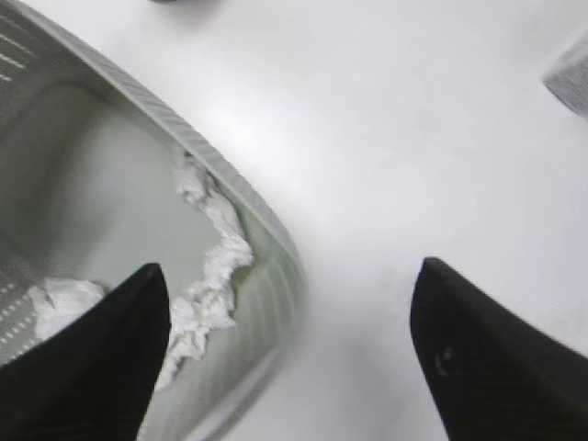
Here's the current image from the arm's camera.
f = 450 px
Measured from the camera, the spot at [269, 156] is 28.7 cm away.
From the viewpoint of this photo, the spot at [303, 305] is 28.7 cm away.
Measured in 3D, the distance from the spot at [83, 339] to the spot at [269, 156] is 21.3 cm.
Of the two, the spot at [315, 209] and the spot at [83, 339], the farther is the spot at [315, 209].
From the viewpoint of this photo, the spot at [393, 211] is 28.7 cm away.
The distance between the lens and the spot at [50, 162] is 27.0 cm.
Measured from the camera, the spot at [537, 175] is 28.7 cm away.
